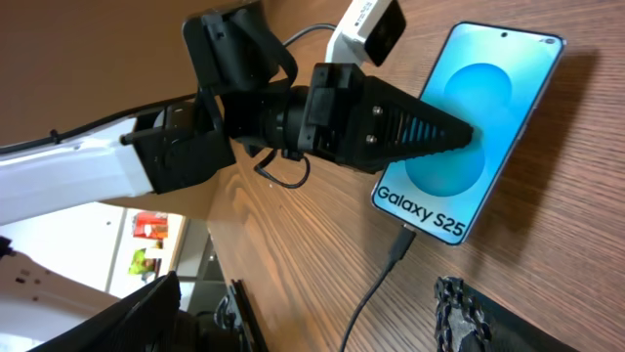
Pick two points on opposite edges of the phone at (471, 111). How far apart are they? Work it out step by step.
Real size ≈ 14.1 cm
Edge pixels: (414, 226), (512, 29)
Size in the image = sqrt((512 - 414)^2 + (226 - 29)^2) = 220 px
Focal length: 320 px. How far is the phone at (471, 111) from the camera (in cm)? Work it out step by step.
Distance = focal length * real size / size in the image = 320 * 14.1 / 220 = 20.5 cm
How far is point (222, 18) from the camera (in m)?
0.222
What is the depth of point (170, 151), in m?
0.254
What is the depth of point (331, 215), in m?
0.395
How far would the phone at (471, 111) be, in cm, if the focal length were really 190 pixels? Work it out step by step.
Distance = focal length * real size / size in the image = 190 * 14.1 / 220 = 12.2 cm
